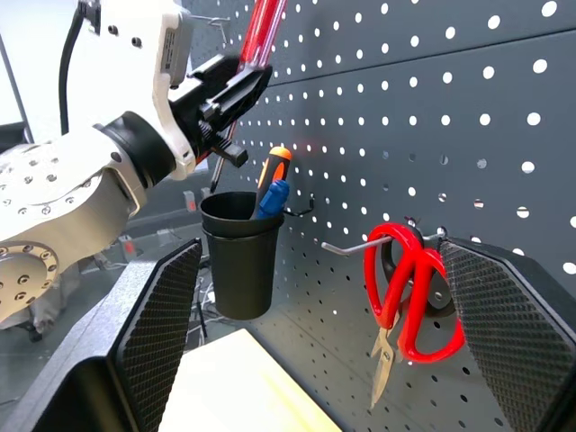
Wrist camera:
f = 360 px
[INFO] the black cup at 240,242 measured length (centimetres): 13.4
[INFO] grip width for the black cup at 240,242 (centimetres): 6.3
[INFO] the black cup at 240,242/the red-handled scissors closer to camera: red-handled scissors
